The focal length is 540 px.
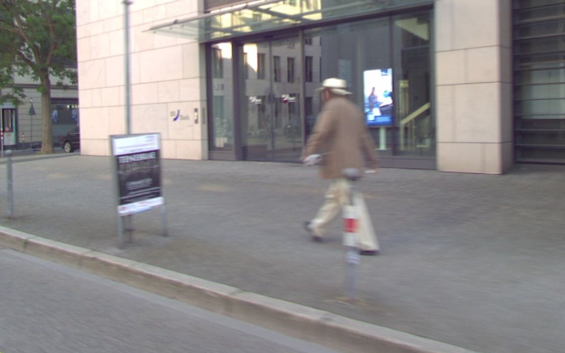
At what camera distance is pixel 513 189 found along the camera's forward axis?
9.08 m

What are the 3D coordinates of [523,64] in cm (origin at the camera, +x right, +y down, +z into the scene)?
(476, -217, 1067)

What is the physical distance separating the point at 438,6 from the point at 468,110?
2116 mm

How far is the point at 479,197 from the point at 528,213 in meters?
1.35

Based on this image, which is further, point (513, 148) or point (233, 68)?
point (233, 68)

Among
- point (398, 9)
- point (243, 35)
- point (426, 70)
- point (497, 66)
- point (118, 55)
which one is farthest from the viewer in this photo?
point (426, 70)

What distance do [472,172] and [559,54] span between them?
2.70 m

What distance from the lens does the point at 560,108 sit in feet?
35.6

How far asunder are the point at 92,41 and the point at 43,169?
5.22m

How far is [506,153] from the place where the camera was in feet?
33.4

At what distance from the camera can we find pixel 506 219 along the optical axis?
677cm

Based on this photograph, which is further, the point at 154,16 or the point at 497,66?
the point at 154,16

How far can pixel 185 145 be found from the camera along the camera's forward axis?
15.9m

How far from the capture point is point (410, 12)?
11218 millimetres

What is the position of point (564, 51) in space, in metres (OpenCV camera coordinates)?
(5.28, -2.29, 10.14)

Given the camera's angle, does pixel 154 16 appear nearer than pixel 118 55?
Yes

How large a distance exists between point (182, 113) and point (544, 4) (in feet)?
32.3

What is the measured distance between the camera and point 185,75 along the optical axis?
15628mm

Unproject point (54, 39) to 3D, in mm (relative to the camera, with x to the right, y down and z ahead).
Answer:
(-10443, -6098, 23694)

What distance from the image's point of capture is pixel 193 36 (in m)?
15.2

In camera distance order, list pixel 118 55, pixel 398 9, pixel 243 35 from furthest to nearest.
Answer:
pixel 118 55
pixel 243 35
pixel 398 9

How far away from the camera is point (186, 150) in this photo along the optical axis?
15.9 metres

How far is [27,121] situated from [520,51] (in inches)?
1309
